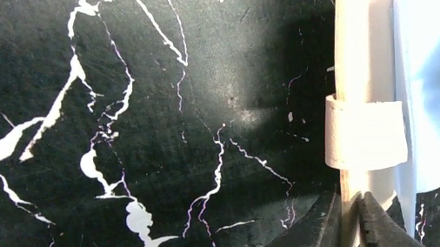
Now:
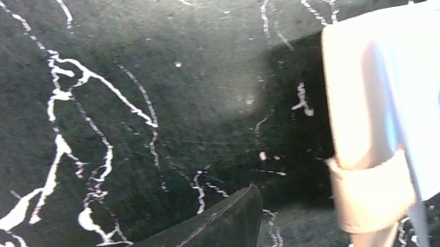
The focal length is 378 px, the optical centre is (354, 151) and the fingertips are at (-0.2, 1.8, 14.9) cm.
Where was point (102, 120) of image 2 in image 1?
[128, 47]
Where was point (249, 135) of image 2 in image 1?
[280, 91]
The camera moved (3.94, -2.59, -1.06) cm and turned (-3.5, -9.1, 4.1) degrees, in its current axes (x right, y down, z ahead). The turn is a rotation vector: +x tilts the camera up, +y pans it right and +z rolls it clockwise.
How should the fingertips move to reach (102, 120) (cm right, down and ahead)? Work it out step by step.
In image 1: (128, 47)
Lens distortion: small
With the camera's turn undone = (128, 47) rotated by (3.5, 9.1, -4.1) degrees = (193, 44)
Parallax in x = 193 − 102 = 91 px
Pixels from centre = 193 − 354 = -161 px
Depth = (focal length × move right − pixels from centre × move ahead) ÷ parallax = (378 × 3.94 − (-161) × (-1.06)) ÷ 91 = (1489.32 − 170.66) ÷ 91 = 1318.66 ÷ 91 = 14.5 cm
Right of the camera = (x − centre x) × depth ÷ focal length = (102 − 354) × 14.5 ÷ 378 = -9.7 cm
Down from the camera = (y − centre y) × depth ÷ focal length = (120 − 151) × 14.5 ÷ 378 = -1.2 cm
Offset = (right, down, depth) − fingertips = (-9.7, -1.2, 14.5) − (-0.2, 1.8, 14.9) = (-9.5, -3.0, -0.4) cm
If I closed now, would that point be between the fingertips? no
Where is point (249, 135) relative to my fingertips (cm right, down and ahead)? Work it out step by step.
In image 1: (280, 91)
Lens distortion: small
With the camera's turn undone = (280, 91) rotated by (3.5, 9.1, -4.1) degrees = (336, 72)
Parallax in x = 336 − 249 = 87 px
Pixels from centre = 336 − 354 = -18 px
Depth = (focal length × move right − pixels from centre × move ahead) ÷ parallax = (378 × 3.94 − (-18) × (-1.06)) ÷ 87 = (1489.32 − 19.08) ÷ 87 = 1470.24 ÷ 87 = 16.9 cm
Right of the camera = (x − centre x) × depth ÷ focal length = (249 − 354) × 16.9 ÷ 378 = -4.7 cm
Down from the camera = (y − centre y) × depth ÷ focal length = (135 − 151) × 16.9 ÷ 378 = -0.7 cm
Offset = (right, down, depth) − fingertips = (-4.7, -0.7, 16.9) − (-0.2, 1.8, 14.9) = (-4.5, -2.5, 2.0) cm
If I closed now, would that point be between the fingertips? no
